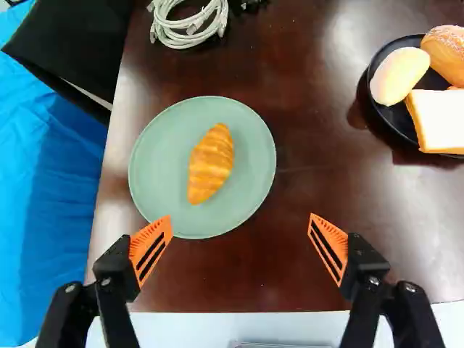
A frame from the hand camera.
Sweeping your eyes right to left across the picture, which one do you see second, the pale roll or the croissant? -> the croissant
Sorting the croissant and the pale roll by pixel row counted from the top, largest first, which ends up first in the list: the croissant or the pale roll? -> the croissant
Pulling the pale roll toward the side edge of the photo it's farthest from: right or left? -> left
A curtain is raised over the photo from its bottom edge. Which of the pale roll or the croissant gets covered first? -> the croissant
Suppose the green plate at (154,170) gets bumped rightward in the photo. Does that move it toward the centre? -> yes
